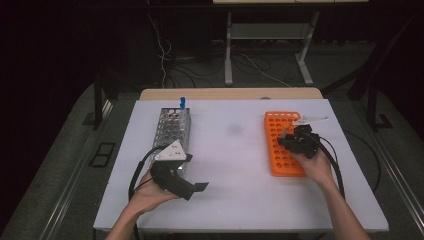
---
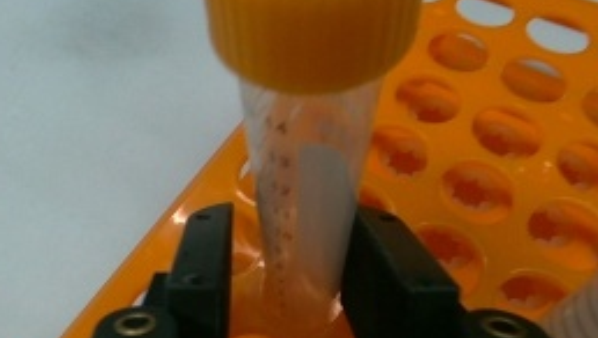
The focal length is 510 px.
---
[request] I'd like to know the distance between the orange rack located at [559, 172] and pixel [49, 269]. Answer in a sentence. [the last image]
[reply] Going straight from the orange rack located at [559, 172] to pixel [49, 269] covers 6.1 inches.
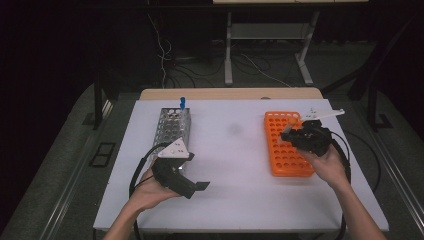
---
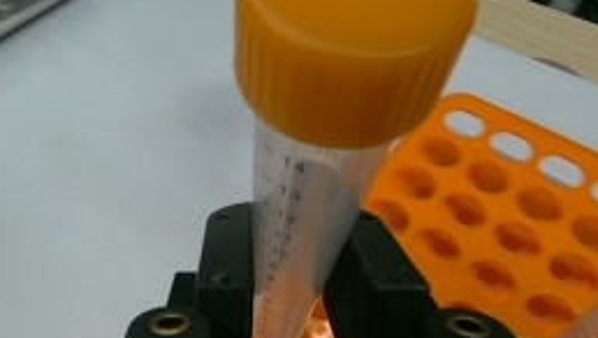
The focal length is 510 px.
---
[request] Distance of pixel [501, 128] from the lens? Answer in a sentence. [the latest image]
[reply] From where the picture was taken, pixel [501, 128] is about 9.5 inches away.
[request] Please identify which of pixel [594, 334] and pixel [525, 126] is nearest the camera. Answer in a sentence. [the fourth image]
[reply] Weighing pixel [594, 334] against pixel [525, 126] for camera distance, the nearer is pixel [594, 334].
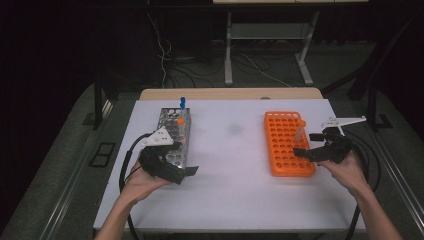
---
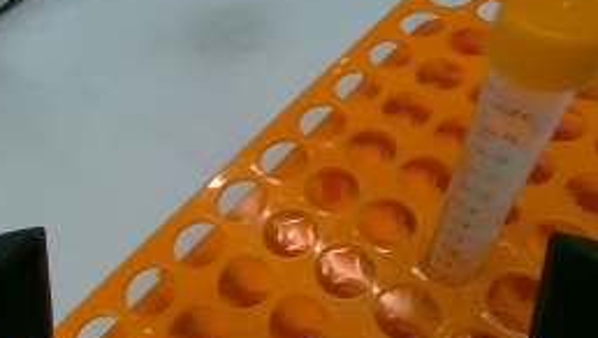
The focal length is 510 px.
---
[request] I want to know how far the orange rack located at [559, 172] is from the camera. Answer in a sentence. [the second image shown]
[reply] In camera coordinates, the orange rack located at [559, 172] has a depth of 5.4 inches.
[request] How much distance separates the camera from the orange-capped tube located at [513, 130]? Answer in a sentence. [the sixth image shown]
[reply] From the lens, the orange-capped tube located at [513, 130] is about 4.2 inches away.
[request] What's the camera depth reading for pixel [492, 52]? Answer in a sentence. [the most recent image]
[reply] Pixel [492, 52] sits 3.9 inches from the camera.
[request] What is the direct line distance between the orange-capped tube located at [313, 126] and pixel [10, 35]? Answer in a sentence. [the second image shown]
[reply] The estimated distance from pixel [10, 35] to the orange-capped tube located at [313, 126] is 9.0 inches.
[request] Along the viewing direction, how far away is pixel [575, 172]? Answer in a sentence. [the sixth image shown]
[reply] The camera's distance to pixel [575, 172] comes out to 6.8 inches.
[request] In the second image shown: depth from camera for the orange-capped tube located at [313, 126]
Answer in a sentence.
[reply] The distance from the camera to the orange-capped tube located at [313, 126] is 1.9 inches.
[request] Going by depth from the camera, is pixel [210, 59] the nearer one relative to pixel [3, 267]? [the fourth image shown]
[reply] No.
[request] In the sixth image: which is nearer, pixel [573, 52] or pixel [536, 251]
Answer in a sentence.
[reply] Of pixel [573, 52] and pixel [536, 251], nearest the camera position is pixel [573, 52].
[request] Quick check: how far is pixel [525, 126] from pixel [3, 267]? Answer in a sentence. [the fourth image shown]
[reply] distance from pixel [525, 126] to pixel [3, 267] is roughly 10.0 inches
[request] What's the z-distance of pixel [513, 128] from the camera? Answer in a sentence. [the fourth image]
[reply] By my estimate, pixel [513, 128] is 9.5 inches from the camera.
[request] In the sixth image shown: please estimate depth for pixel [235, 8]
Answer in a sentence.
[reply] The estimated depth of pixel [235, 8] from the camera is 12.8 inches.
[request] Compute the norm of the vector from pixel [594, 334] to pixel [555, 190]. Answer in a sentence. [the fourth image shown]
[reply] Between pixel [594, 334] and pixel [555, 190], the distance is 4.6 inches.
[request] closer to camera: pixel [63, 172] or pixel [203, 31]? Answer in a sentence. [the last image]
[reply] Looking at pixel [63, 172] and pixel [203, 31], the camera sits closer to pixel [63, 172].
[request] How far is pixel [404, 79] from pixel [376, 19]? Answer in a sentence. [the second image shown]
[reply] Taking depth into account, pixel [404, 79] and pixel [376, 19] are 4.5 inches apart.
